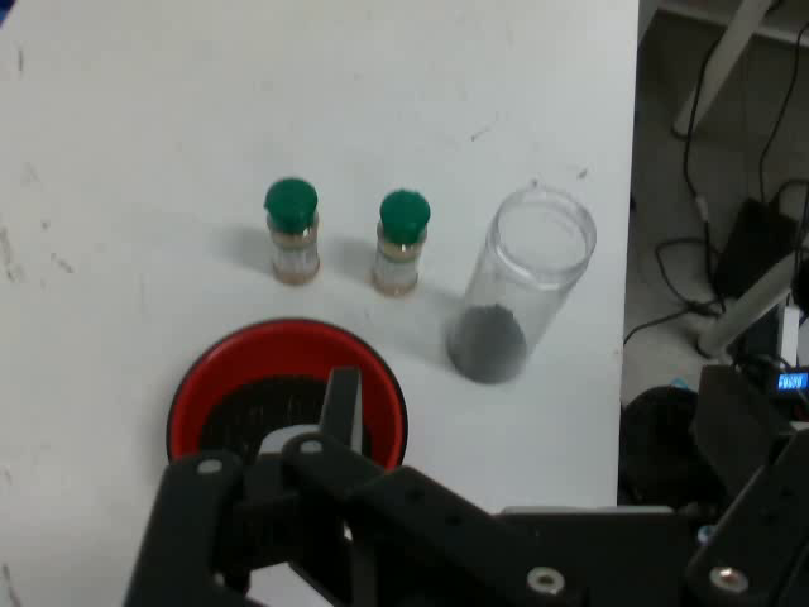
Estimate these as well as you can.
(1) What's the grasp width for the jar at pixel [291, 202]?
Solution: About 3 centimetres
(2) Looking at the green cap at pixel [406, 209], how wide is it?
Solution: About 3 centimetres
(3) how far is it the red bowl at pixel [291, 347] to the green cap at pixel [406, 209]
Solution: About 13 centimetres
